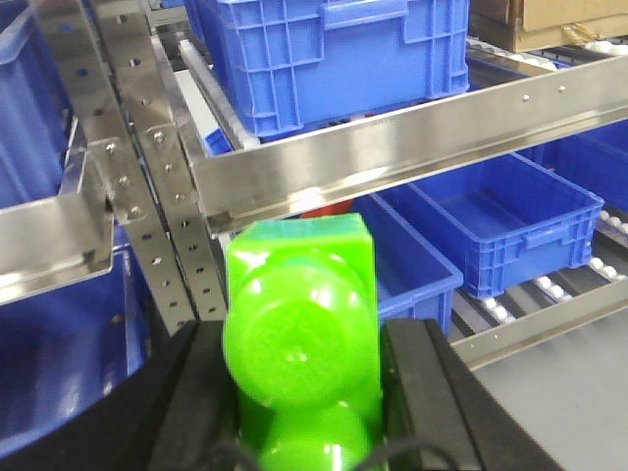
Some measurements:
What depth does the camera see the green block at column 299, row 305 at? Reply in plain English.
The distance from the camera to the green block at column 299, row 305 is 9.0 cm.

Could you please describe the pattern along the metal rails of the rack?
The metal rails have rows of small, pale rollers spaced evenly along them.

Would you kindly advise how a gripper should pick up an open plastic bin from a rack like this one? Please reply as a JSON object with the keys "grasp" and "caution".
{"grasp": "Hold the bin firmly by its rim or handle and keep it level.", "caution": "Move slowly and avoid knocking the metal rails or nearby bins."}

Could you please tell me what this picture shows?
It shows a bright green object in front of a dark gripper, with a metal roller rack holding blue plastic bins behind it.

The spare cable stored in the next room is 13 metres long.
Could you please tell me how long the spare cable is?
The spare cable is 13 metres long.

